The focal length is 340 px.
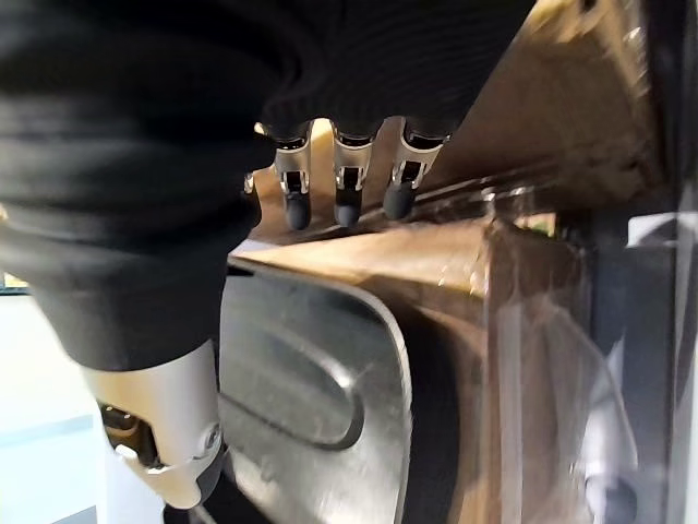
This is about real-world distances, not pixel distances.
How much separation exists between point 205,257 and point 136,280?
0.44 inches

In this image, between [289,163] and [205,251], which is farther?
[289,163]

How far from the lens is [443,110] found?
3.39 inches

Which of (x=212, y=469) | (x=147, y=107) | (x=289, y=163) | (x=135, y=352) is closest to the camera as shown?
(x=147, y=107)

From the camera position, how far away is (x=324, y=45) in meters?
0.057

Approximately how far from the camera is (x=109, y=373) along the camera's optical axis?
0.067 m

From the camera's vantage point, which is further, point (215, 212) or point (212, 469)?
point (212, 469)

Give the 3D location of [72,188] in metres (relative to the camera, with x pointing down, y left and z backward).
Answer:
(-0.012, 0.034, -0.046)

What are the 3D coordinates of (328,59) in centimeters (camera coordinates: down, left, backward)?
(-3.8, 0.1, -6.1)

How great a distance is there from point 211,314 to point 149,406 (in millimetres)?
23

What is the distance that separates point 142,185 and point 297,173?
0.357 feet

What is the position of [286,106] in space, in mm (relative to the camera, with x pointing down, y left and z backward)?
(-37, 10, -75)

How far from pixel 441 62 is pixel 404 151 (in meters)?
0.063

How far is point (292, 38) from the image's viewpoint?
0.053m

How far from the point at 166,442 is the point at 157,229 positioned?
5.2 cm

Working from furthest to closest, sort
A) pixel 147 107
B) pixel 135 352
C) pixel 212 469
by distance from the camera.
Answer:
pixel 212 469 > pixel 135 352 > pixel 147 107

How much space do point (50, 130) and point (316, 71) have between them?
4.3 cm

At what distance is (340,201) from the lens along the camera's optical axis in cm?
17.1

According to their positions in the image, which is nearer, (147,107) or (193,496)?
(147,107)

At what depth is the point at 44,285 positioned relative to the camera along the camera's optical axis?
0.173 feet

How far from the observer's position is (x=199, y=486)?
0.089 meters

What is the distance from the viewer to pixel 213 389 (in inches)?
3.23

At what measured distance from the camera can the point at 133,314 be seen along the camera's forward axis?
6.0cm
